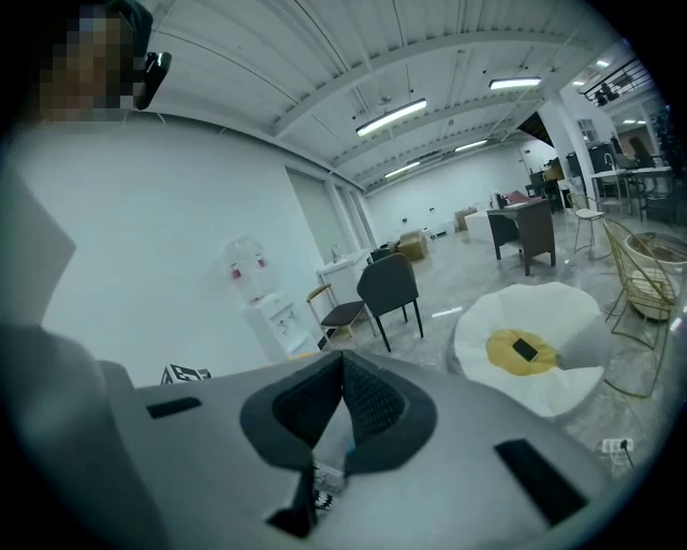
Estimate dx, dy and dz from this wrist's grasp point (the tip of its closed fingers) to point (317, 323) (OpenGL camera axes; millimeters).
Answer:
(-279, -515, -1648)

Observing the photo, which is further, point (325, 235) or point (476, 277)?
point (325, 235)

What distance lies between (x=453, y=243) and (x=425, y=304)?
9.517 ft

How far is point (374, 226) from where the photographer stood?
4.955 metres

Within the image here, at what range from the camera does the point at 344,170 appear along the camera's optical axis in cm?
380.3

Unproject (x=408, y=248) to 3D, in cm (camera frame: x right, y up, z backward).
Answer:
(153.9, 57.0, -363.8)

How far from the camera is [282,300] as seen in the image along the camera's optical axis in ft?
3.644

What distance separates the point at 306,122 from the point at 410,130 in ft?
6.713

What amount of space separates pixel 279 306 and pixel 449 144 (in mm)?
5481

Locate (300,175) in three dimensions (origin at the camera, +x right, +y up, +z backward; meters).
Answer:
(-0.776, 1.765, -2.640)

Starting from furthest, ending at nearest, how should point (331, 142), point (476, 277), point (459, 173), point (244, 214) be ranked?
point (459, 173), point (331, 142), point (476, 277), point (244, 214)

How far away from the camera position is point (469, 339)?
29.66 inches

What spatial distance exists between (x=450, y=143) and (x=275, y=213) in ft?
16.148

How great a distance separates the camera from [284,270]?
5.213 feet

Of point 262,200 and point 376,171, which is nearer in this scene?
point 262,200

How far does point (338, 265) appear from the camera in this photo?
191.0 cm

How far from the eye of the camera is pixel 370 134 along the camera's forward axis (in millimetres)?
2593

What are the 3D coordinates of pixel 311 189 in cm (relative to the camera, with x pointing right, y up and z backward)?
(-59.3, 159.7, -288.4)

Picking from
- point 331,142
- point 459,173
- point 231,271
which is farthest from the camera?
point 459,173

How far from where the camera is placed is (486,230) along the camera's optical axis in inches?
100.24

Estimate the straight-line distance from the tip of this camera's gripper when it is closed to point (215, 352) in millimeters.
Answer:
1185

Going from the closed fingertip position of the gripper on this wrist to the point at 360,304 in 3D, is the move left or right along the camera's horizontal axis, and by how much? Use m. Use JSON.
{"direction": "right", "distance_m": 0.166}

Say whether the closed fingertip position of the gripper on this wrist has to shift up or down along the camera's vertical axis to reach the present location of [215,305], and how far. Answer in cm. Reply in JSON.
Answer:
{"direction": "down", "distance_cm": 16.9}

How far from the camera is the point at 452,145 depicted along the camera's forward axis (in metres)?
3.322

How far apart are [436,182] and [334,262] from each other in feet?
14.427

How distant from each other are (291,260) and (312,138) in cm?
213.2

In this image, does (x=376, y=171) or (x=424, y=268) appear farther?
(x=376, y=171)
